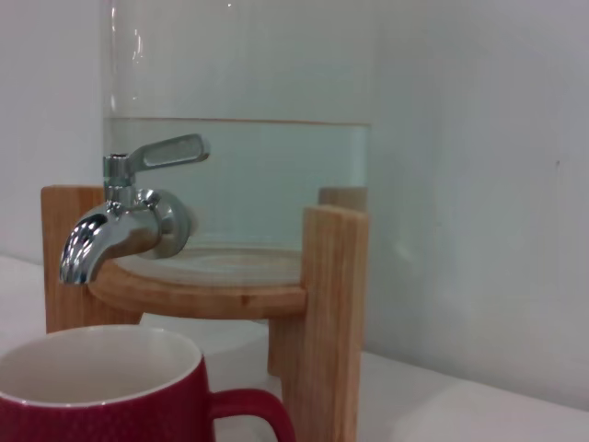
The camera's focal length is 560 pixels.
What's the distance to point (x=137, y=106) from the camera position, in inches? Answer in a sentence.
Point (x=137, y=106) has a depth from the camera of 10.5 in.

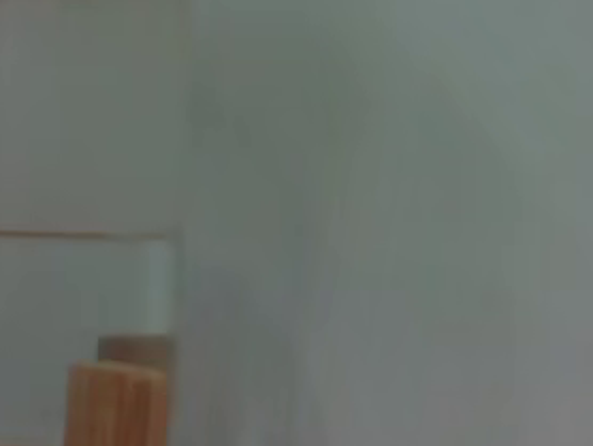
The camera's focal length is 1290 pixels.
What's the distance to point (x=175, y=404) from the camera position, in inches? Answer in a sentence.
Point (x=175, y=404) has a depth from the camera of 23.1 in.

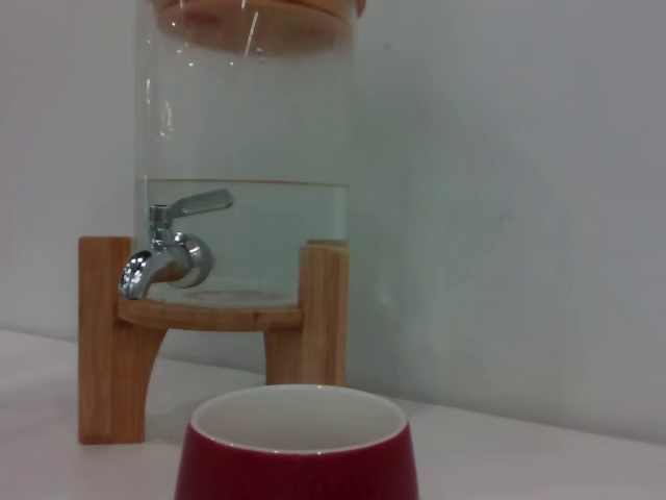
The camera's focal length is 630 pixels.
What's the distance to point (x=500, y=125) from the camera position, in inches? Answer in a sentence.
Point (x=500, y=125) has a depth from the camera of 20.0 in.

